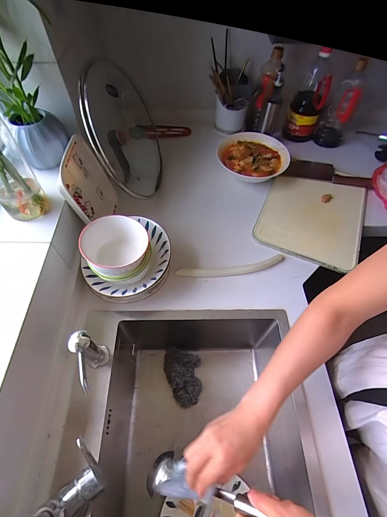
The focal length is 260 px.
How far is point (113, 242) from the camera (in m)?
0.504
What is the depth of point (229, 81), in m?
0.784
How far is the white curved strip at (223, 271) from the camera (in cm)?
65.8
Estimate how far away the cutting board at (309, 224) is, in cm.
74.8
